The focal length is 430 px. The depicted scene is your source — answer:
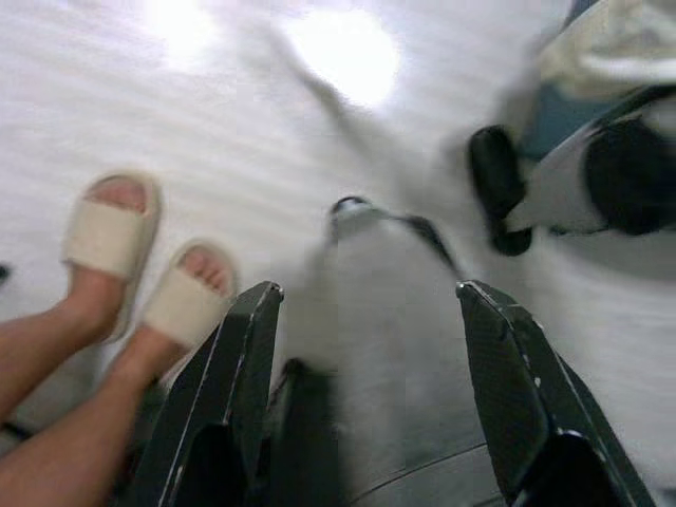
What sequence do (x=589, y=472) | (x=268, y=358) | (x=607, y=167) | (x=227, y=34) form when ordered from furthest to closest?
1. (x=227, y=34)
2. (x=607, y=167)
3. (x=268, y=358)
4. (x=589, y=472)

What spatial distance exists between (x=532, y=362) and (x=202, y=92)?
0.600m

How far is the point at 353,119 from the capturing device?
0.599 m

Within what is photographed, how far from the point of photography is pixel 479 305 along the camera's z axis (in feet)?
0.327

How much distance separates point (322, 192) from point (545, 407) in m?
0.557

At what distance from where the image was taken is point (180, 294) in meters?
0.573

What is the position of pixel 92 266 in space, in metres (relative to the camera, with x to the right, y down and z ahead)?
(-0.322, 0.019, 0.559)

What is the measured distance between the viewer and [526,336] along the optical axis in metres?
0.082

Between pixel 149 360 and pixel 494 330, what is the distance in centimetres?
55.9

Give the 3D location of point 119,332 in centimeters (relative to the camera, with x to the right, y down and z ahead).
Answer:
(-32.7, 11.9, 63.8)

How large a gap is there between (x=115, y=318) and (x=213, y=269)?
15.1 centimetres

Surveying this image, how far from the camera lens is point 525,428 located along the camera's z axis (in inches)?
2.88

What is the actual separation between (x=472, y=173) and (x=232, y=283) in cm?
36.8

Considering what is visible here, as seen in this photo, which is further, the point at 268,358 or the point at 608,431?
the point at 268,358

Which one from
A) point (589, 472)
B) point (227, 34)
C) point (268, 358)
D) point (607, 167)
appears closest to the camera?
point (589, 472)

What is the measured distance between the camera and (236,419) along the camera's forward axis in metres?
0.070

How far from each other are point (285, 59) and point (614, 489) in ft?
1.991

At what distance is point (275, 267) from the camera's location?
62.8cm

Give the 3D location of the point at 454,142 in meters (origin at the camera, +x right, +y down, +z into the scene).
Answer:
(0.163, -0.157, 0.617)

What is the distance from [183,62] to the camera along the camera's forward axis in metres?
0.574

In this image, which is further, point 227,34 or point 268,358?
point 227,34

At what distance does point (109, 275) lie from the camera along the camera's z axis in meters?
0.568

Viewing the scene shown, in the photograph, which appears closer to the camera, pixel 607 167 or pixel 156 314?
pixel 607 167
